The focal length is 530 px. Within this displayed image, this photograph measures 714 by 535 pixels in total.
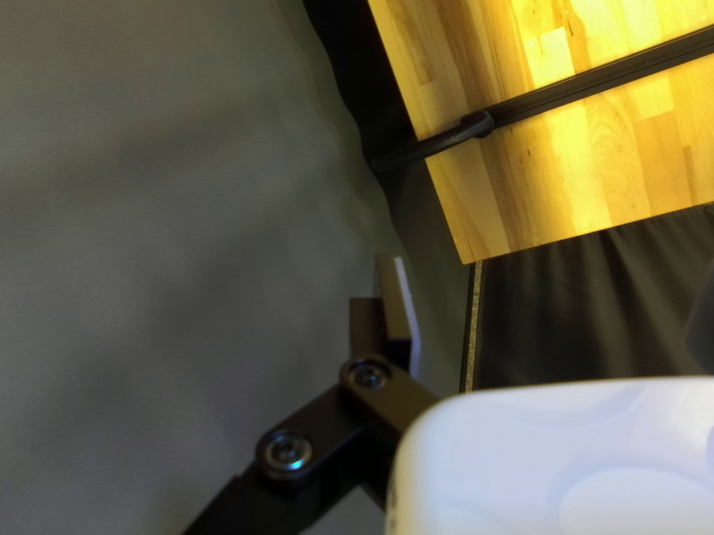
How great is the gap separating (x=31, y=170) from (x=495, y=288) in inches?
21.99

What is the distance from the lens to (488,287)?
70.8 cm

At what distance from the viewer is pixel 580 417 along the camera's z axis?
7.5 cm

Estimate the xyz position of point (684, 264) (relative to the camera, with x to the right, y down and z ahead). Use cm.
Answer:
(38.1, -0.3, 63.3)

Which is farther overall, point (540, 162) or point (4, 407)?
point (540, 162)

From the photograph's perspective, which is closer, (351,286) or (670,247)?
(351,286)

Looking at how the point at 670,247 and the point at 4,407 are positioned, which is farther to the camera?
the point at 670,247

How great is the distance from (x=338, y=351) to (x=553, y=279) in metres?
0.344

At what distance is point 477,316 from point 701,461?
628 mm

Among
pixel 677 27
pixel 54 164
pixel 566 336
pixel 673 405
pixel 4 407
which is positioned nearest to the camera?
pixel 673 405

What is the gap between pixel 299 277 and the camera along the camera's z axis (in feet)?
1.515

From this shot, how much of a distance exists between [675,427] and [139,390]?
28.2 centimetres

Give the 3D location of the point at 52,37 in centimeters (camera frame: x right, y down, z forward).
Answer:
(-19.3, -14.5, 32.6)

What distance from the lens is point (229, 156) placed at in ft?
1.431

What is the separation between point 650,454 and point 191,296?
32.0 centimetres

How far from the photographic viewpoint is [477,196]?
1.923ft

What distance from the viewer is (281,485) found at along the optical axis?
8.8 centimetres

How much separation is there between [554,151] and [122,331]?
17.59 inches

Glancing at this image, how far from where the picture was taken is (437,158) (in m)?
0.576

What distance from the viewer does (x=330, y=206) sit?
21.55 inches

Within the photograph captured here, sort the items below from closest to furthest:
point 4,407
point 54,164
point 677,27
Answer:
point 4,407, point 54,164, point 677,27

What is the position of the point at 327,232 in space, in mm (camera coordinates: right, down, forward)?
(-30, -35, 524)

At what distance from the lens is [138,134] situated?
14.14 inches
